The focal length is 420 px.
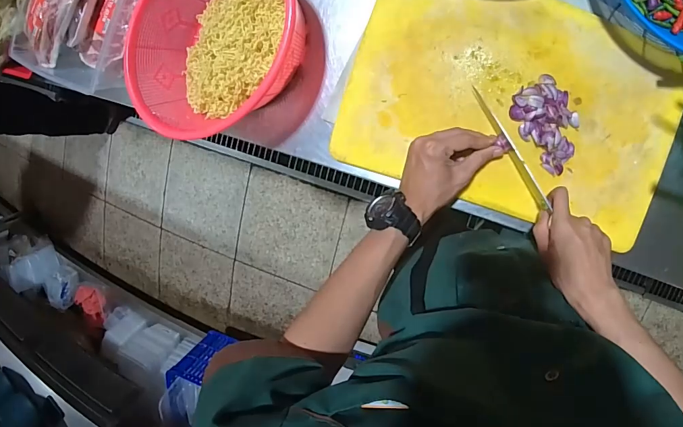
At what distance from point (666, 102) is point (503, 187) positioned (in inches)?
10.39

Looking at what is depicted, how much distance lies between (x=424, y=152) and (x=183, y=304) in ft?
5.156

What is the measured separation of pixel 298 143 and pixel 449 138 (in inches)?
8.71

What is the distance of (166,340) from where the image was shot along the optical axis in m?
1.473

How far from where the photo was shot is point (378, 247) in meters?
0.452

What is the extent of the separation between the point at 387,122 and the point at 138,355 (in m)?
1.315

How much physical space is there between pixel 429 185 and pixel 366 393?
0.272 m

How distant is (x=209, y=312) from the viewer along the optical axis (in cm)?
167.4

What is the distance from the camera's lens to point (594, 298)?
14.63 inches

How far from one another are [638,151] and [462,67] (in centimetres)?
26.2

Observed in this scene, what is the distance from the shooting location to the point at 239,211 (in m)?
1.551

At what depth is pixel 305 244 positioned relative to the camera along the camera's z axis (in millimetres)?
1497

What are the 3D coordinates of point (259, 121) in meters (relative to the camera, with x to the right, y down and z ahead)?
(-0.126, -0.132, 0.595)

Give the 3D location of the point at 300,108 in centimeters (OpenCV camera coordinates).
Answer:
(-6.3, -14.5, 57.2)

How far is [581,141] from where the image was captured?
0.461 m

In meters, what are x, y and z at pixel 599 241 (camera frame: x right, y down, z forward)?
(0.287, 0.030, 0.400)

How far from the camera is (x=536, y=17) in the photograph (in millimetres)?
450

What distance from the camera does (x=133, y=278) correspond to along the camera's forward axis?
5.853ft

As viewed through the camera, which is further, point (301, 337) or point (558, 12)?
point (558, 12)

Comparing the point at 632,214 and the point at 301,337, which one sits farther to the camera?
the point at 632,214
